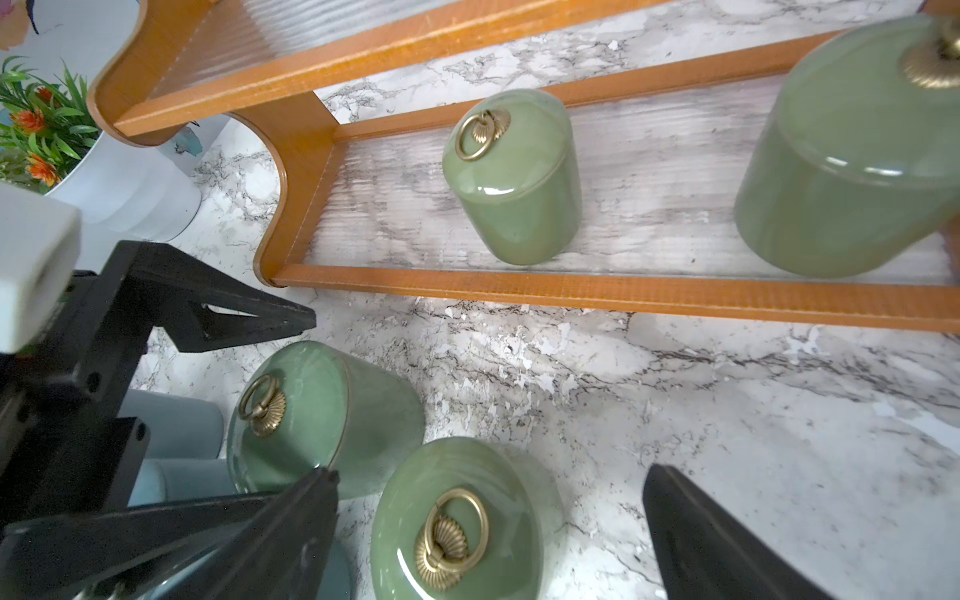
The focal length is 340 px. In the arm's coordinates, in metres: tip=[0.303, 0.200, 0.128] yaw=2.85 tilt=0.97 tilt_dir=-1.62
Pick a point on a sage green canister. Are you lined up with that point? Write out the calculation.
Sage green canister: at (511, 173)
Going straight down, the gripper lands at: (518, 487)
Error right in the picture ≈ 0.006 m, ignoring height (the point only appears left of the landing spot because of the viewpoint)
Error up in the picture ≈ 0.130 m
Picture right, in the arm's axes = (cos(yaw), sin(yaw)) = (cos(2.85), sin(2.85)) = (-0.958, 0.287)
Picture up, in the arm's axes = (-sin(yaw), cos(yaw)) = (-0.287, -0.958)
Move = error right × picture right + error up × picture up = 0.006 × (-0.958, 0.287) + 0.130 × (-0.287, -0.958) = (-0.043, -0.123) m
New position = tip + move = (0.303, 0.200) + (-0.043, -0.123) = (0.260, 0.077) m
Distance to move = √((-0.043)² + (-0.123)²) = 0.130 m
Lined up (within 0.02 m)? 0.130 ≥ 0.02, so no
